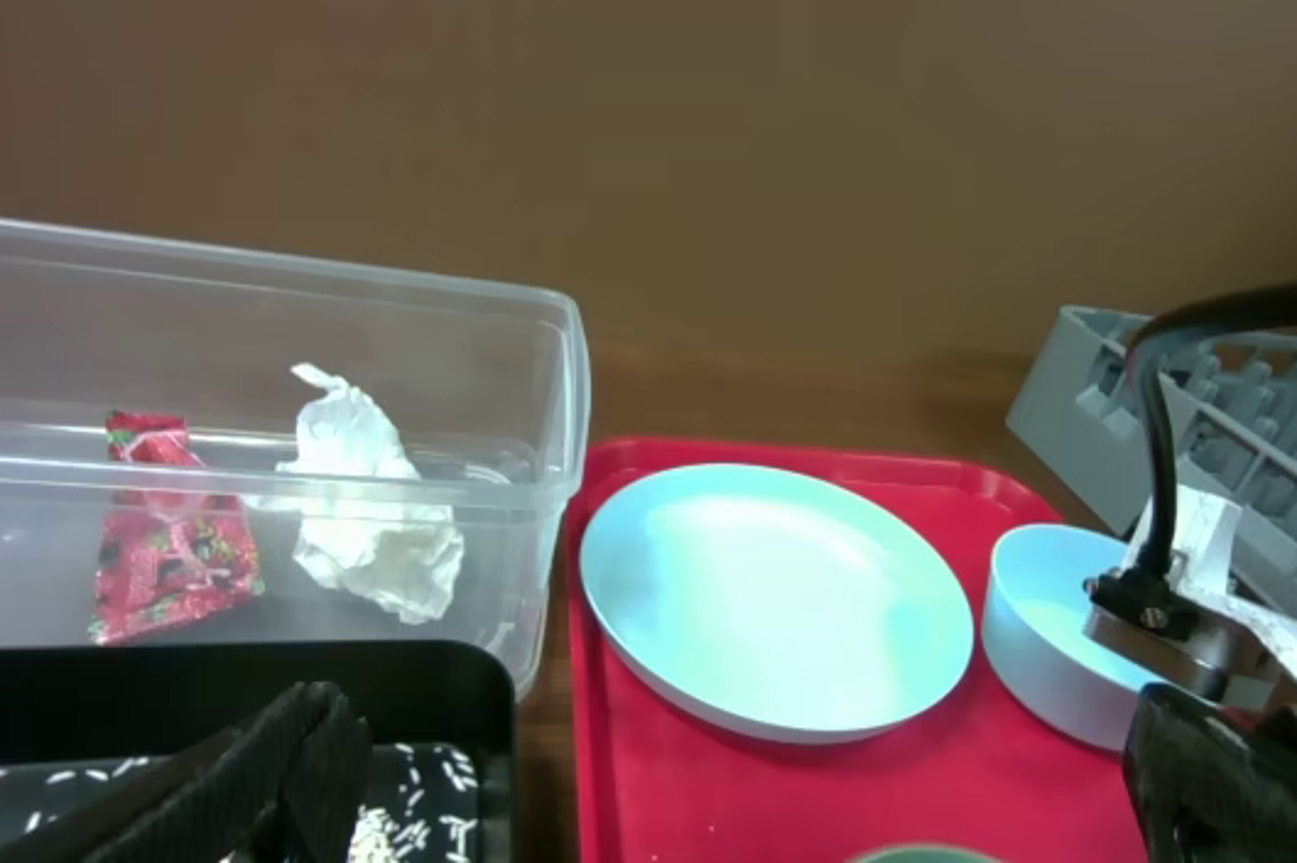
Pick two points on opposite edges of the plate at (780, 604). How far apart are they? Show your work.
Physical size ≈ 18.1 cm
Edge pixels: (585, 541), (964, 668)
Size in pixels = √((964 - 585)² + (668 - 541)²) = 400 px
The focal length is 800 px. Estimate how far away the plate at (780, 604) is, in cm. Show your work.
Depth = focal length × physical size / size in pixels = 800 × 18.1 / 400 = 36.2 cm
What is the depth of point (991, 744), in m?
0.336
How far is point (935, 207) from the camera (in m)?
0.621
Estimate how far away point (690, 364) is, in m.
0.611
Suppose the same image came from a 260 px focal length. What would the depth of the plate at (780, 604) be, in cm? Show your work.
Depth = focal length × physical size / size in pixels = 260 × 18.1 / 400 = 11.8 cm
